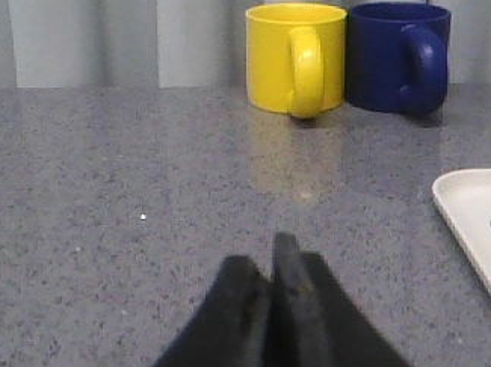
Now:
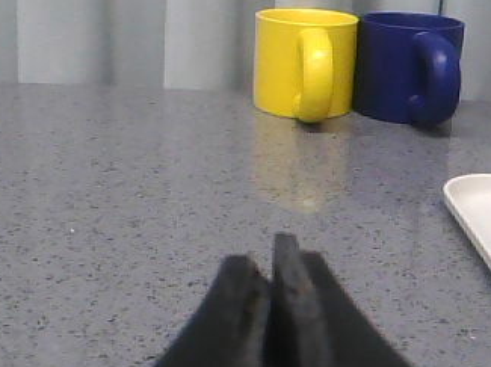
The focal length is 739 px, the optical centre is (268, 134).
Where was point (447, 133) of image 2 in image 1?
[438, 122]
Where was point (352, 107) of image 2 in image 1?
[345, 98]
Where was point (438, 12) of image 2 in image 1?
[426, 0]
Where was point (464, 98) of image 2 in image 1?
[454, 83]
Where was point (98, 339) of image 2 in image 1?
[107, 361]
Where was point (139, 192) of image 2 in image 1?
[140, 204]
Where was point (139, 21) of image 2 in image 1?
[132, 22]
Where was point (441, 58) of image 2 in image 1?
[428, 50]
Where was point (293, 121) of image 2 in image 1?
[287, 117]
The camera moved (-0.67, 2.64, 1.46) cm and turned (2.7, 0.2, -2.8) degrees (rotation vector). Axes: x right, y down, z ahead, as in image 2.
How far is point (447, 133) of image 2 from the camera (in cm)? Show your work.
In image 1: (438, 122)
Lens distortion: small
Without the rotation = (438, 122) rotated by (-2.7, -0.2, 2.8) degrees = (435, 165)
Parallax in y = 165 - 133 = 32 px
Pixels from centre = 165 - 134 = 31 px
Depth = (focal length * move down - pixels from centre * move ahead) / parallax = (739 * 2.64 - 31 * 1.46) / 32 = (1950.96 - 45.26) / 32 = 1905.7 / 32 = 59.6 cm
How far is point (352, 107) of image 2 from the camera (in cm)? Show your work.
In image 1: (345, 98)
Lens distortion: small
Without the rotation = (345, 98) rotated by (-2.7, -0.2, 2.8) degrees = (343, 137)
Parallax in y = 137 - 107 = 30 px
Pixels from centre = 137 - 134 = 3 px
Depth = (focal length * move down - pixels from centre * move ahead) / parallax = (739 * 2.64 - 3 * 1.46) / 30 = (1950.96 - 4.38) / 30 = 1946.58 / 30 = 64.9 cm
